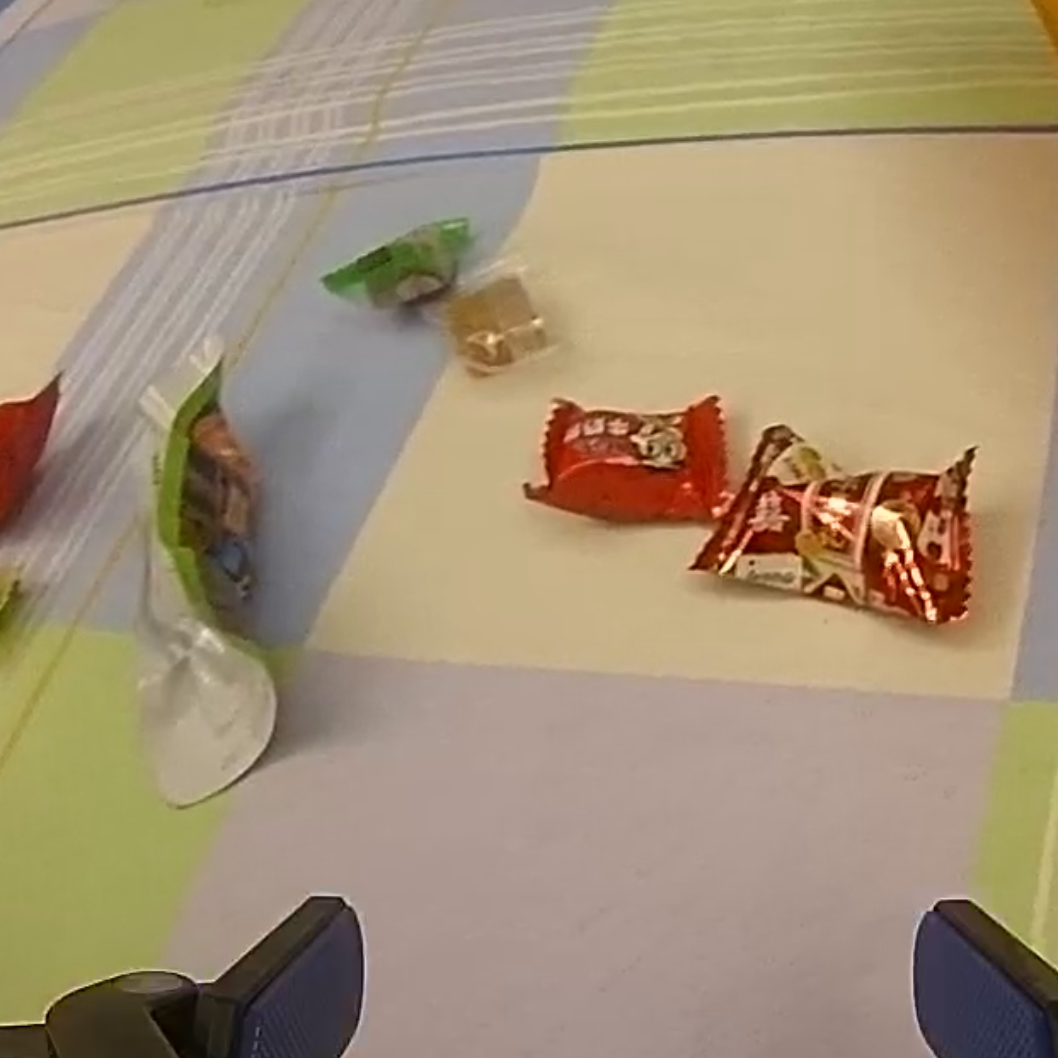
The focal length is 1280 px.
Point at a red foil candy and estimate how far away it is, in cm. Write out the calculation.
Pixel: (873, 535)
Edges: (726, 509), (970, 539)
Size in pixels = √((970 − 726)² + (539 − 509)²) = 246 px
Actual size ≈ 4.8 cm
Distance = focal length × actual size ÷ size in pixels = 1280 × 4.8 ÷ 246 = 25.0 cm
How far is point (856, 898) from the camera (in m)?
0.204
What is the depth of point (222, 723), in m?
0.254
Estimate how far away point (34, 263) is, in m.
0.412
